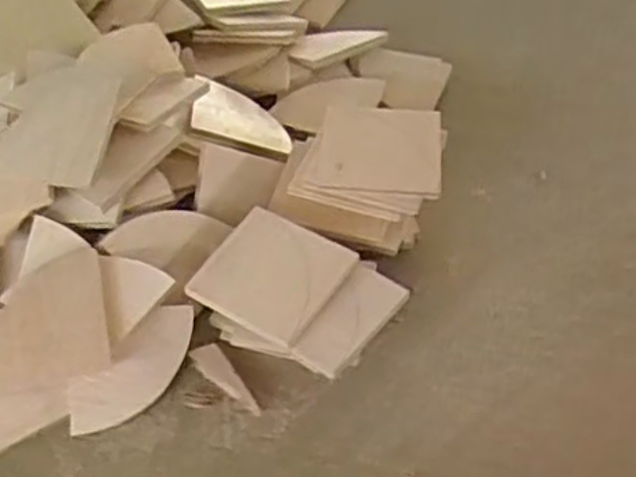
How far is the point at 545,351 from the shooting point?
0.703m

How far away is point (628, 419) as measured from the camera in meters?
0.662

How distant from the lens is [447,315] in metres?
0.719

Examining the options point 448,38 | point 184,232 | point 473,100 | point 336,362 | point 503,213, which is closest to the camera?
point 336,362

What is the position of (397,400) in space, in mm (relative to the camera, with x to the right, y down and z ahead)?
(61, 124, 666)

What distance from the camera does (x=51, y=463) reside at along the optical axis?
0.625 m

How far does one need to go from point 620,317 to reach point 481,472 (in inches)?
7.61

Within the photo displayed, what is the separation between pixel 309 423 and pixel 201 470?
8.8 cm

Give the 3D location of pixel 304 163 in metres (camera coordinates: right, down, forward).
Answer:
(-0.012, -0.065, 0.768)

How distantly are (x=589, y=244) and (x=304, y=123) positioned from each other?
28.0 centimetres

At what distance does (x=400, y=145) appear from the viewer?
0.759m

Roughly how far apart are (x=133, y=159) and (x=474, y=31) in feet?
1.477

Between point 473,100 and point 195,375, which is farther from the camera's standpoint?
point 473,100

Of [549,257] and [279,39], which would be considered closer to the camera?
[549,257]

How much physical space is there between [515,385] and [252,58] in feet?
1.400

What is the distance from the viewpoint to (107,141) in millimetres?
697

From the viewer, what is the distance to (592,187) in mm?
809

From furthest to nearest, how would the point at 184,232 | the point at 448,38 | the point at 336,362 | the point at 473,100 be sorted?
1. the point at 448,38
2. the point at 473,100
3. the point at 184,232
4. the point at 336,362

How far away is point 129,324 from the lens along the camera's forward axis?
0.666 metres

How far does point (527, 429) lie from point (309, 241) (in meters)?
0.224

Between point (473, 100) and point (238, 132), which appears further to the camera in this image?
point (473, 100)

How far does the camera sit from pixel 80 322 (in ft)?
2.136

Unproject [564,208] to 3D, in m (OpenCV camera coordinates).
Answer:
(0.220, -0.027, 0.794)
